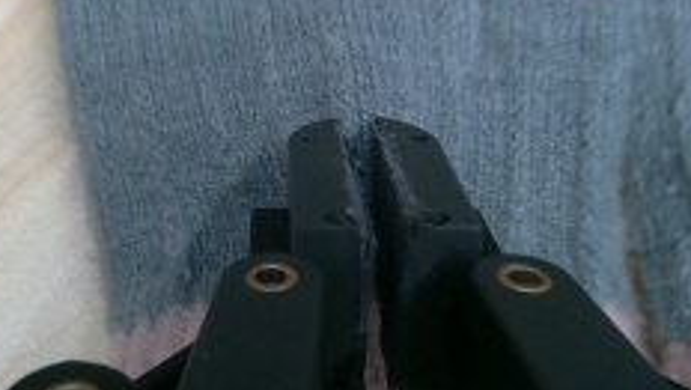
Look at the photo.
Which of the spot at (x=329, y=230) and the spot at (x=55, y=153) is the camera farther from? The spot at (x=55, y=153)
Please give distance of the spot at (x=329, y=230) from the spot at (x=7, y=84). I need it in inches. 3 in
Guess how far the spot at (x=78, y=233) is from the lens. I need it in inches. 4 in
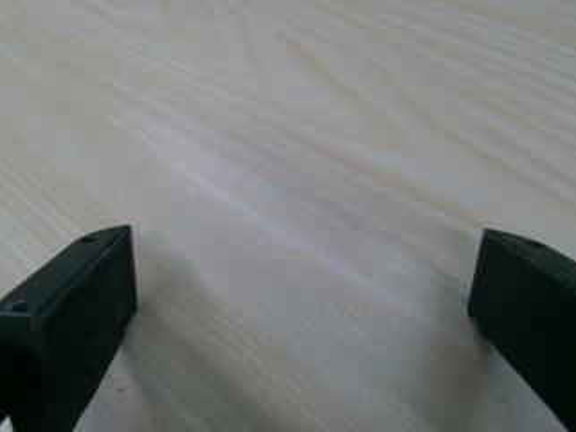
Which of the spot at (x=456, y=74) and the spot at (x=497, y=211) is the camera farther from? The spot at (x=456, y=74)
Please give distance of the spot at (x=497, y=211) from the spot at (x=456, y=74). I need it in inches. 2 in
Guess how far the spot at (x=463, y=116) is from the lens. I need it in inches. 5 in
